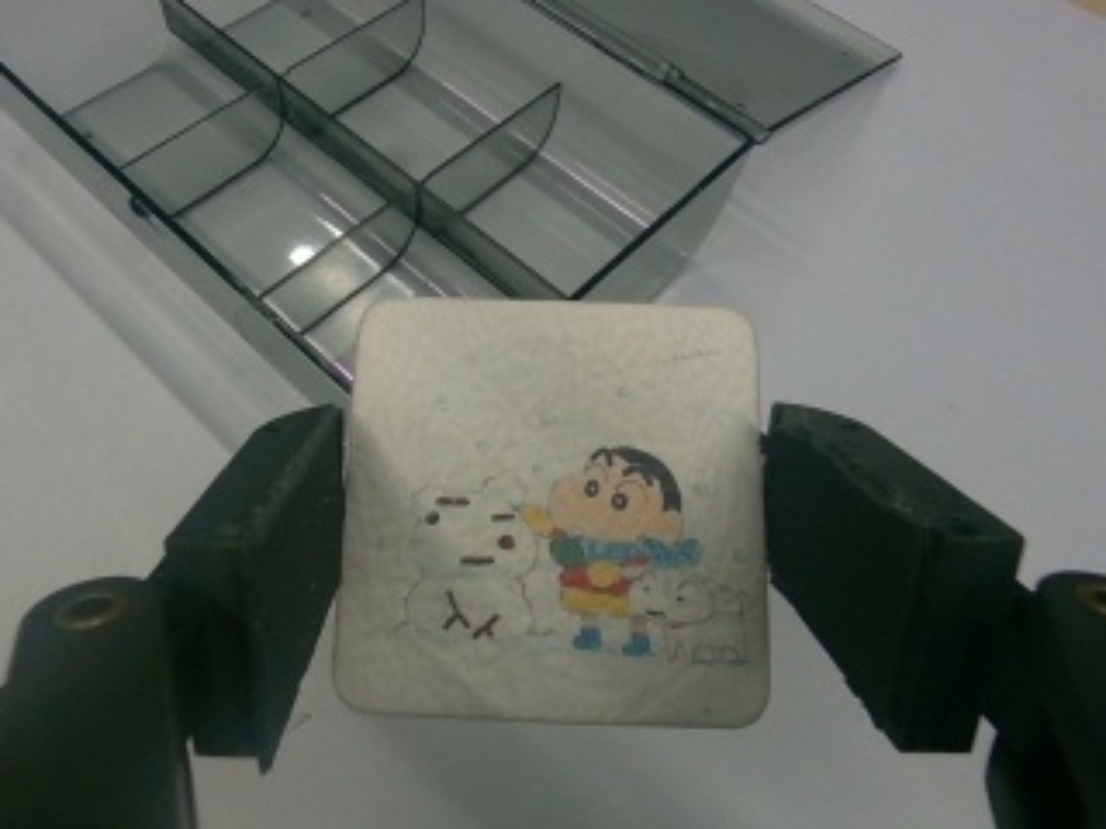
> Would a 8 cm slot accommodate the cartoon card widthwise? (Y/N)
Y
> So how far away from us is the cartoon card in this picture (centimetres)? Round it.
approximately 9 cm
